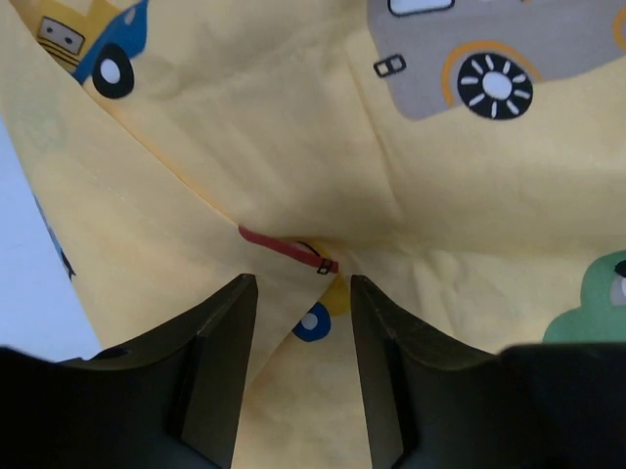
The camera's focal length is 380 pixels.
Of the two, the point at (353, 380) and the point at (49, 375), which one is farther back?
the point at (353, 380)
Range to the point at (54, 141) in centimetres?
14.9 cm
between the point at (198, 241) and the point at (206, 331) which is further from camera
the point at (198, 241)
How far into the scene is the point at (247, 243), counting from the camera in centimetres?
13.7 cm
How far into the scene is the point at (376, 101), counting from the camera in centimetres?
9.7 cm
